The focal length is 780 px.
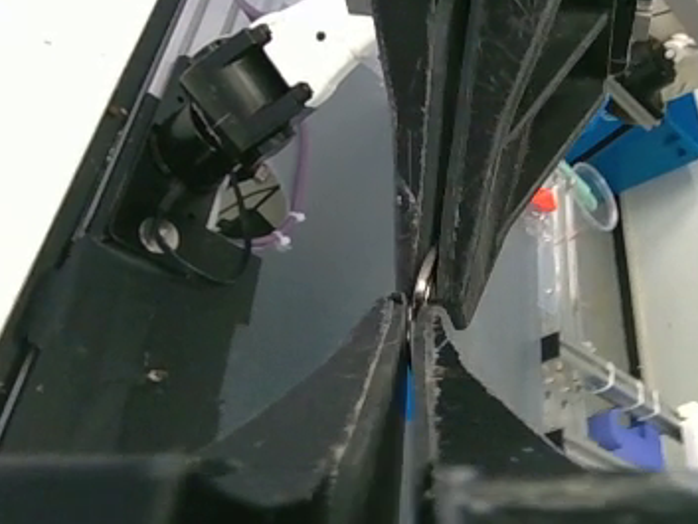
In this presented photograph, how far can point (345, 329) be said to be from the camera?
0.697 meters

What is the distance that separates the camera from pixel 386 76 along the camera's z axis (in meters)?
0.148

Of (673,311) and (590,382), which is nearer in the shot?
(590,382)

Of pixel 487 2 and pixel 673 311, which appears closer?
pixel 487 2

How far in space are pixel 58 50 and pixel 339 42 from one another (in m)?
0.235

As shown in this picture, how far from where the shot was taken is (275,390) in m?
0.622

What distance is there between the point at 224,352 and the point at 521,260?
17.84 inches

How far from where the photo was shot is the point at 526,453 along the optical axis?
77 millimetres

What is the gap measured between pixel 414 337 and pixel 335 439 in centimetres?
4.2

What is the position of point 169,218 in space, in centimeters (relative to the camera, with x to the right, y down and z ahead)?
(-13.3, -3.3, 59.9)

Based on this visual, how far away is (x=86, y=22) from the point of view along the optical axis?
636mm

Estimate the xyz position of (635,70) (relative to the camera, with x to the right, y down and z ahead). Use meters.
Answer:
(0.559, -0.374, 1.451)

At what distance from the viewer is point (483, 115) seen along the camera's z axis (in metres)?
0.142

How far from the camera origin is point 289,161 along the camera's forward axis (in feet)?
2.402

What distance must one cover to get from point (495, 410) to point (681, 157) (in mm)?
3000

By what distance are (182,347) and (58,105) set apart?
20.0 cm

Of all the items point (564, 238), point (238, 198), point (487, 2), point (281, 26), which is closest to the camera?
point (487, 2)

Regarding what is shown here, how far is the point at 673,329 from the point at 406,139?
9.098ft

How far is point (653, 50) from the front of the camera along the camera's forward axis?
1446 mm

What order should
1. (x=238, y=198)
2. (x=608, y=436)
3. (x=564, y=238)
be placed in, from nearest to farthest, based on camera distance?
(x=238, y=198)
(x=608, y=436)
(x=564, y=238)

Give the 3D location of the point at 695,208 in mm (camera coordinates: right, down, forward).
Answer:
(1296, -198, 2783)

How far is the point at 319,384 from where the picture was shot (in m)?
0.103

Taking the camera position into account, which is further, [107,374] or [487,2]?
[107,374]
